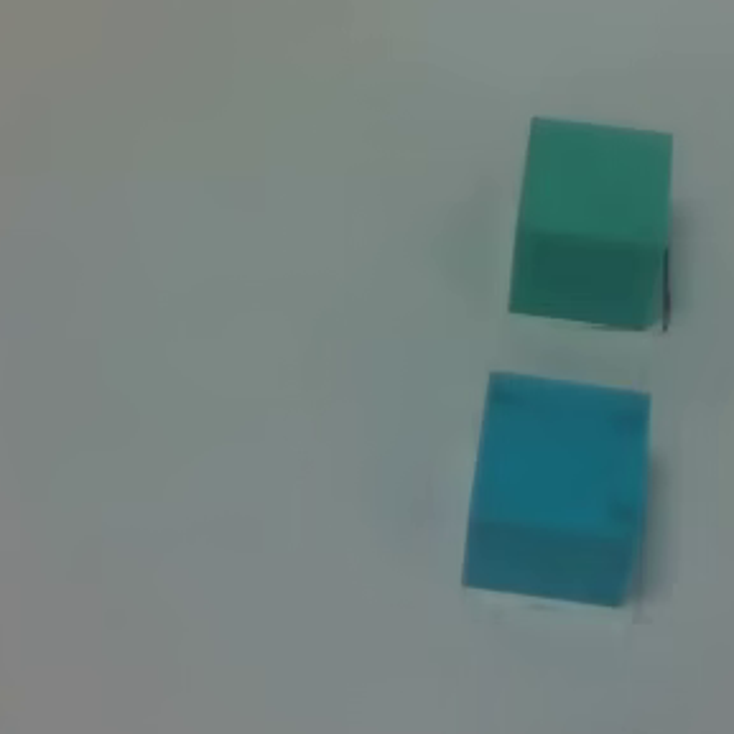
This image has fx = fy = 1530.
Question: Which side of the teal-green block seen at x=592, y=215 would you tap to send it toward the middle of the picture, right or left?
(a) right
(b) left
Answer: a

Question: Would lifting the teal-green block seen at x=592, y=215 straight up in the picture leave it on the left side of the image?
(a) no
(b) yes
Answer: a

